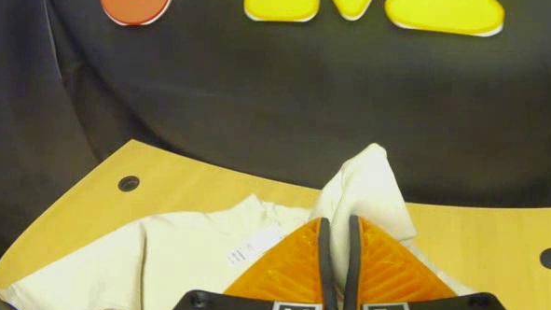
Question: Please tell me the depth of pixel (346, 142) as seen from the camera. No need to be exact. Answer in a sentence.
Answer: It's about 48 cm away.

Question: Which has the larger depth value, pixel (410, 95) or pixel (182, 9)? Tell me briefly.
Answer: Probably pixel (182, 9).

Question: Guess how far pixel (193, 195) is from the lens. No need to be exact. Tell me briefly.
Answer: 61 cm, roughly.

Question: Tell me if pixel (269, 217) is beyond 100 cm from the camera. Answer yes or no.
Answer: no

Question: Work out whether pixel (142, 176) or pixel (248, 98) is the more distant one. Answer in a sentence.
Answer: Pixel (142, 176) is farther.

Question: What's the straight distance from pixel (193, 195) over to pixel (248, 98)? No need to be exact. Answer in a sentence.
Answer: I'd say 26 cm.

